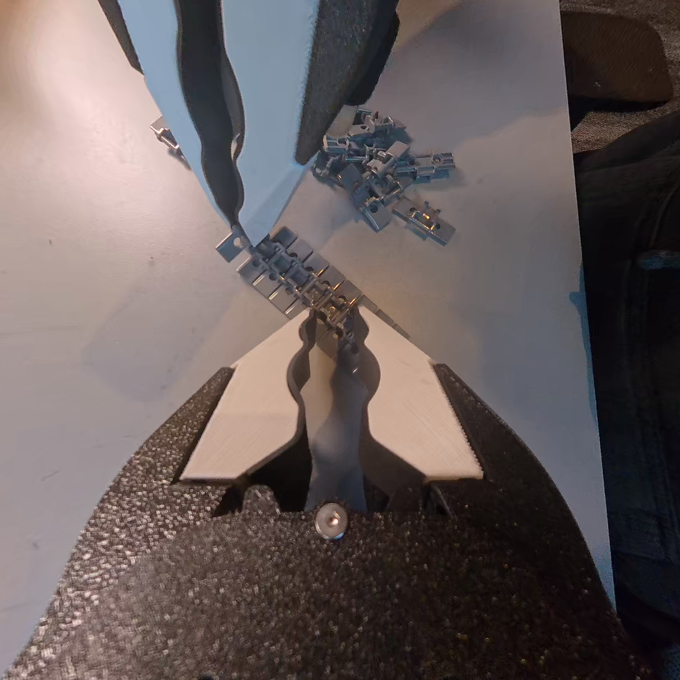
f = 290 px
Of the surface at (672, 605) and the surface at (508, 487), the more distant from the viewpoint is the surface at (672, 605).
Looking through the camera, the white table at (92, 294) is about 6.0 inches away.
Between the single grey link at (228, 249) and the surface at (68, 657), the one that comes first in depth is the surface at (68, 657).
The distance between the camera and the surface at (208, 243) comes out to 6.3 inches.
